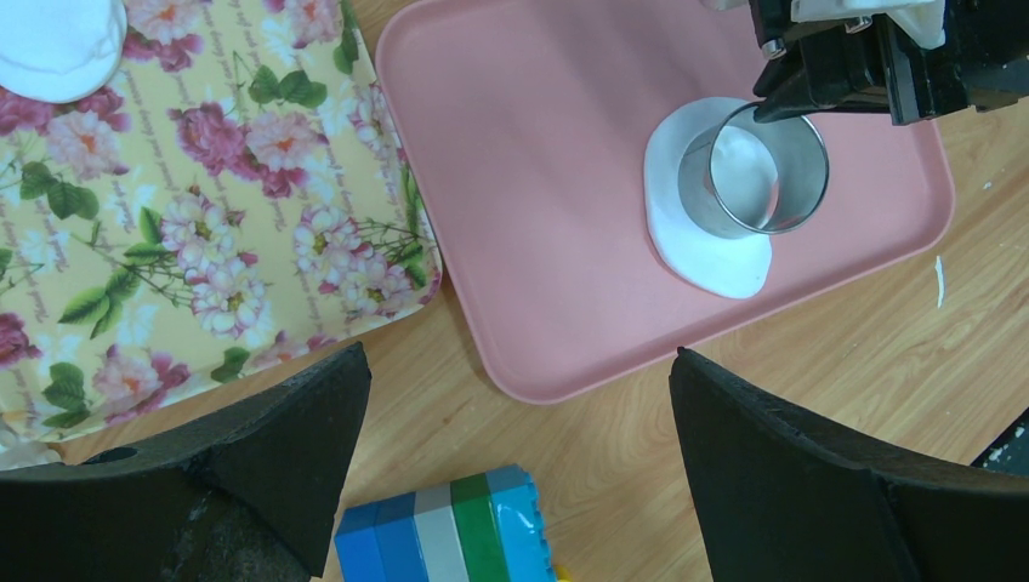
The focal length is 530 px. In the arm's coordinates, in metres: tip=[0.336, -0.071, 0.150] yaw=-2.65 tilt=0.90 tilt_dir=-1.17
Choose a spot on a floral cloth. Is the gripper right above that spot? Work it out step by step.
Floral cloth: pixel (182, 243)
Where the gripper would land: (488, 328)
Gap right in the picture ~ -0.154 m
Gap up in the picture ~ 0.043 m
Picture right, in the arm's axes = (cos(yaw), sin(yaw)) = (cos(-2.65), sin(-2.65)) = (-0.882, -0.472)
Picture up, in the arm's axes = (-sin(yaw), cos(yaw)) = (0.472, -0.882)
Move = gap right * picture right + gap up * picture up = -0.154 * (-0.882, -0.472) + 0.043 * (0.472, -0.882) = (0.156, 0.035) m
New position = tip + move = (0.336, -0.071) + (0.156, 0.035) = (0.492, -0.036) m
Length of the move = sqrt(0.156**2 + 0.035**2) = 0.160 m
Lined up (within 0.02 m)? 0.160 >= 0.02, so no
